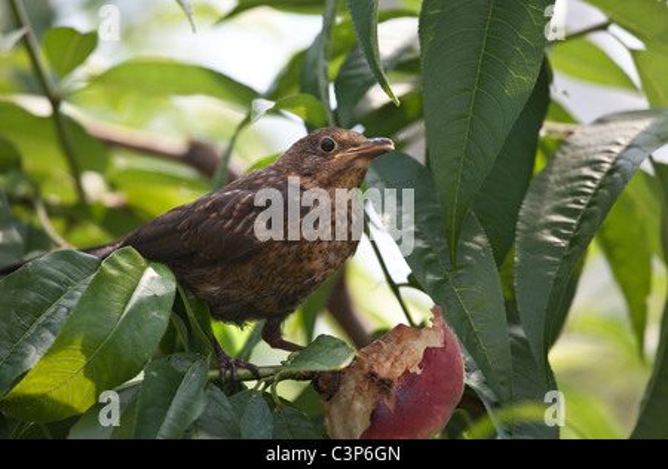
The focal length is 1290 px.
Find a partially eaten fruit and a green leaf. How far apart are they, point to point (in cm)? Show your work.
Partially eaten fruit: at (398, 385), depth ≈ 54.2 cm
Green leaf: at (441, 276), depth ≈ 57.7 cm
Offset in the image plane ≈ 4.9 cm
Depth offset = 57.7 - 54.2 = 3.5 cm
Straight-line distance = sqrt(offset in the image plane^2 + depth offset^2) = sqrt(4.9^2 + 3.5^2) = 6.0 cm
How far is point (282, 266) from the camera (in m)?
0.595
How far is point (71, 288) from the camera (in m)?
0.555
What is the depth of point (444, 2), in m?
0.585
